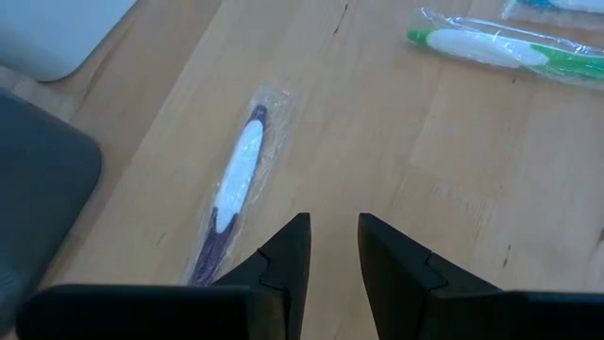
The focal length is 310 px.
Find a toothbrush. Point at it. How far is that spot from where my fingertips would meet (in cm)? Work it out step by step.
Where the fingertips would meet: pixel (333, 226), depth ≈ 11.0 cm
Toothbrush: pixel (502, 51), depth ≈ 16.7 cm
Forward = object depth − fingertip depth = 16.7 − 11.0 = 5.7 cm
Right of the fingertips ≈ 9.9 cm
Down from the fingertips ≈ -8.6 cm
Straight-line distance = √(forward² + right² + down²) = √(5.7² + 9.9² + (-8.6)²) = 14.3 cm
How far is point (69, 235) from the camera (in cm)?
16.4
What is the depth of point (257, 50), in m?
0.181
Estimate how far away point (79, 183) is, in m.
0.161
